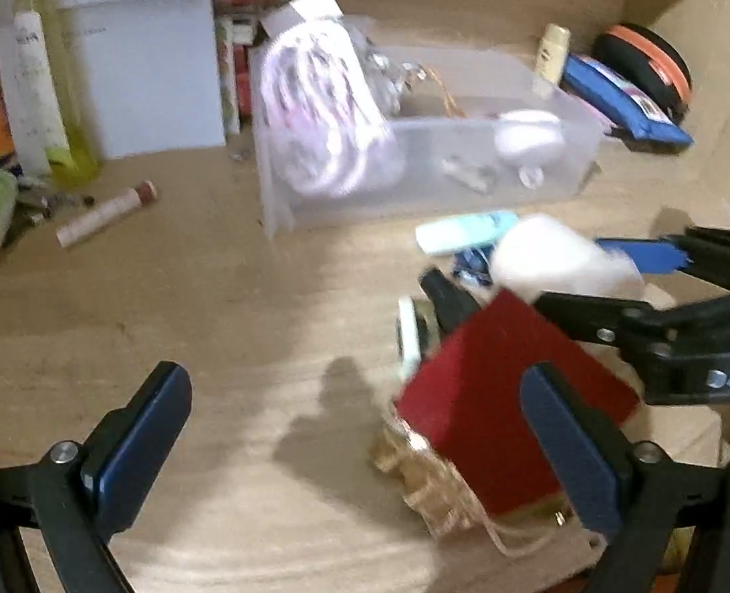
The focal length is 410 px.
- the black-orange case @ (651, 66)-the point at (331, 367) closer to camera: The point at (331, 367).
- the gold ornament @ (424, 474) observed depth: 14.8 cm.
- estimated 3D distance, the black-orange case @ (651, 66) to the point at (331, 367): 48.5 cm.
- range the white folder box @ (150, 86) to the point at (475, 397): 32.4 cm.
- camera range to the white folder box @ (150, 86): 27.1 cm.
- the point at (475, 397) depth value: 14.8 cm.
